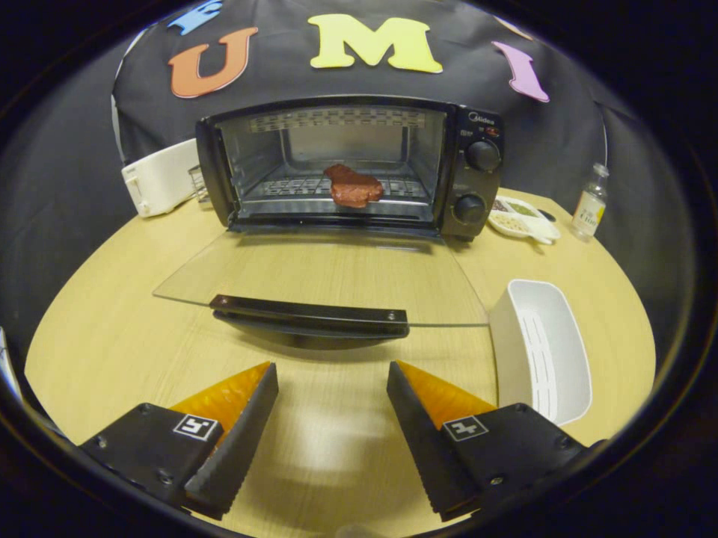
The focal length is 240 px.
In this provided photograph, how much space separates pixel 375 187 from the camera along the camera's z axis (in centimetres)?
26.2

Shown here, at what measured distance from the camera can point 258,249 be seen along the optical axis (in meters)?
0.282

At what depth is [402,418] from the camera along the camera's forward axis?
0.106 meters

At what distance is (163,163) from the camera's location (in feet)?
1.065

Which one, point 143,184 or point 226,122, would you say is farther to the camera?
point 143,184

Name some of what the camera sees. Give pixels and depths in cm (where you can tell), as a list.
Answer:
- black door handle (309,314): 14.6 cm
- round wooden table (113,329)
- small divided dish (522,218): 34.2 cm
- black toaster oven (479,172): 21.2 cm
- glass bottle (590,202)
- empty white tray (543,351)

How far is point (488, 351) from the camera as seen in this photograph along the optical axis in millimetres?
170

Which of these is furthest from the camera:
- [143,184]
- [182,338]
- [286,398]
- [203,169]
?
[143,184]

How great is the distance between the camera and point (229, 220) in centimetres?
27.1

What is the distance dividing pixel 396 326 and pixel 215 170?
27.2cm

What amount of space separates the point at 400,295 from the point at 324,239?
134mm

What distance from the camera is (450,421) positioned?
0.237ft

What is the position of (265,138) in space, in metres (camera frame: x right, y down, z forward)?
(-0.146, -0.248, 0.317)

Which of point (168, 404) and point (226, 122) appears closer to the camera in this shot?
point (168, 404)

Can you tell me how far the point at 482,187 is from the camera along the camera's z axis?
0.737 feet

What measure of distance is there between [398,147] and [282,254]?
32.1 centimetres

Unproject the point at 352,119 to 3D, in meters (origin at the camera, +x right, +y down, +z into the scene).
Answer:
(-0.002, -0.219, 0.249)

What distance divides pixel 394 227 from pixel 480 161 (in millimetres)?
134
